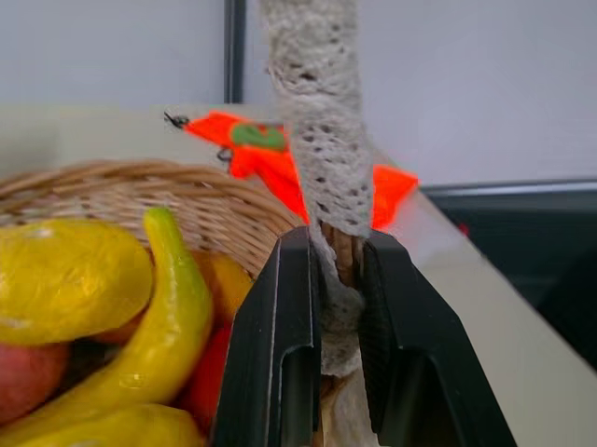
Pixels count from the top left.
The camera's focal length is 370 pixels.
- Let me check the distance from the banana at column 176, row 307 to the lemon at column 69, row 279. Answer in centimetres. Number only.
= 4.4
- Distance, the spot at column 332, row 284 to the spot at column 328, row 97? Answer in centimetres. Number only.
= 3.7
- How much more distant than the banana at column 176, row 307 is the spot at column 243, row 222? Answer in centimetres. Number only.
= 5.7
